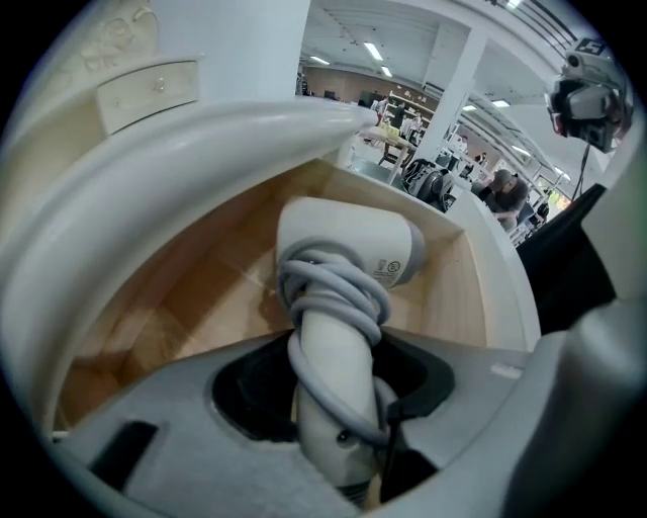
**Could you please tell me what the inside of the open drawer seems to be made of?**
Light-coloured wood

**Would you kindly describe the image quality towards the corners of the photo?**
The corners fade to black, with the curved distortion of a wide-angle lens.

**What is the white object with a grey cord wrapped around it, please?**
A hair dryer

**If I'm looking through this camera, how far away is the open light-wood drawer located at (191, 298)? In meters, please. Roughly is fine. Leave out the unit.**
0.12

